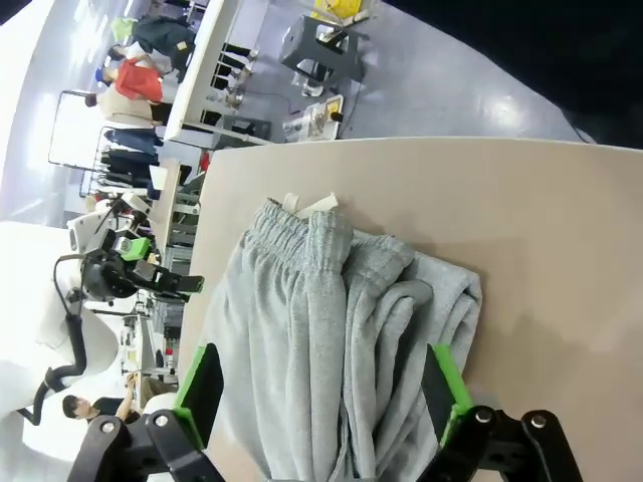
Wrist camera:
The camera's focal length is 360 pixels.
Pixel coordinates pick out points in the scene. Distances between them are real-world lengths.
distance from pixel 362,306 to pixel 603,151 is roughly 16.1 cm
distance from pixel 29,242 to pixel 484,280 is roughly 426.4 cm
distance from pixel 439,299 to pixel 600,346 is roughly 9.8 cm
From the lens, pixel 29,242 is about 299.0 cm away.
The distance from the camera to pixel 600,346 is 13.6 cm.
